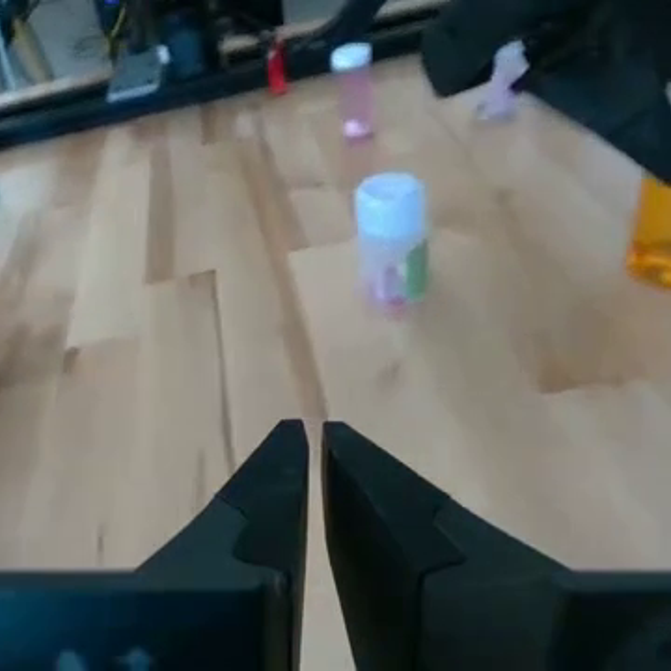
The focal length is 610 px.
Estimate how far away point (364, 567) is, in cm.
7.5
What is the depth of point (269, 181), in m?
0.431
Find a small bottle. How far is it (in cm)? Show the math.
Pixel: (351, 58)
Edges: (350, 43), (353, 140)
Span in the image = √((353 − 350)² + (140 − 43)²) = 97 px
Actual span ≈ 6.6 cm
Depth = focal length × actual span / span in the image = 610 × 6.6 / 97 = 41.5 cm
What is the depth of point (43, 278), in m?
0.393
